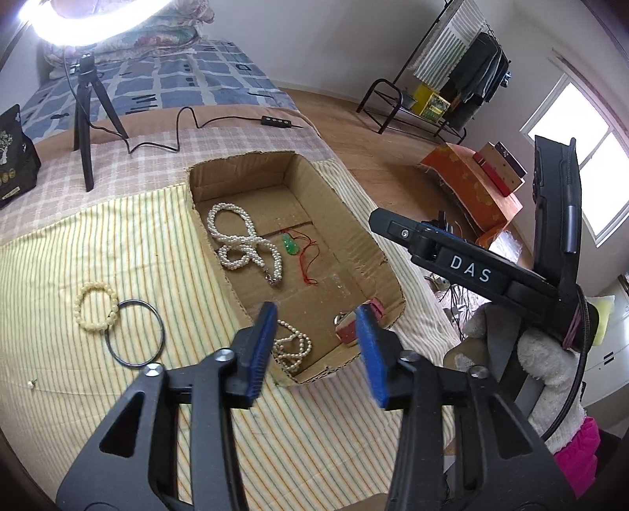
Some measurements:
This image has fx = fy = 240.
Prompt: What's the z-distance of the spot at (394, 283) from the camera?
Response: approx. 27.7 centimetres

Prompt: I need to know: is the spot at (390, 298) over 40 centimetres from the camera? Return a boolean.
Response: false

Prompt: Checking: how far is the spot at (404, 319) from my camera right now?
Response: approx. 33.0 centimetres

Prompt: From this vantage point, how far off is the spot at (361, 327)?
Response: approx. 10.2 centimetres

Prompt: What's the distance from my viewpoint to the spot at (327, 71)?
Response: approx. 152.7 centimetres

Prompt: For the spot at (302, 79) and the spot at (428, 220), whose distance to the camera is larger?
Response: the spot at (302, 79)

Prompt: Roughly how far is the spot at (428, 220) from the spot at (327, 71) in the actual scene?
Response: approx. 137.4 centimetres

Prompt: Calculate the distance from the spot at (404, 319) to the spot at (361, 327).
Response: approx. 26.4 centimetres

